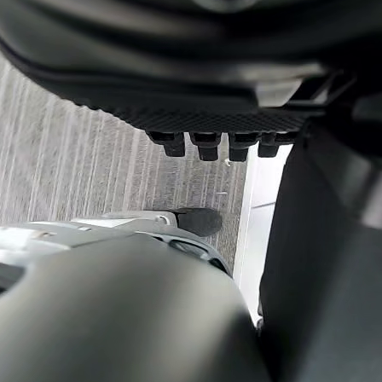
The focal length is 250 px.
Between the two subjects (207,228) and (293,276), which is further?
(207,228)

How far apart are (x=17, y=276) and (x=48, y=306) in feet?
0.067

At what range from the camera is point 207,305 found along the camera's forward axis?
0.077 meters

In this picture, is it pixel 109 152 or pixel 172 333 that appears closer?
pixel 172 333

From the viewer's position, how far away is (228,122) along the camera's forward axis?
0.242 ft

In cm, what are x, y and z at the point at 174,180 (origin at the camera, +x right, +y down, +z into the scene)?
(-3.6, -2.4, 60.0)

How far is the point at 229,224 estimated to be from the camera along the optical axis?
58.6 cm

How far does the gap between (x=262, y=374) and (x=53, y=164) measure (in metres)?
0.640

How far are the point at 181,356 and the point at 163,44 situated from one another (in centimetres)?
6.9

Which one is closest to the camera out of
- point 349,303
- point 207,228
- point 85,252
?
point 349,303

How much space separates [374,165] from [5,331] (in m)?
0.080

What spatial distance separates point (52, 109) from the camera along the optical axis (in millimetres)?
621

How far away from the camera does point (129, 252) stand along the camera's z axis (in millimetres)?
91

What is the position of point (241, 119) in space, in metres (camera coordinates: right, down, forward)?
(0.014, -0.020, 0.071)

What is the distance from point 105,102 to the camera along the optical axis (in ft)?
0.216

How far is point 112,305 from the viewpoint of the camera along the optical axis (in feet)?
0.230

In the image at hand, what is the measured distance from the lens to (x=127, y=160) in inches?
23.85

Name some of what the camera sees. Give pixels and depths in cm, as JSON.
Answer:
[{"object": "grey plank floor", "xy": [21, 152], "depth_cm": 61.3}]
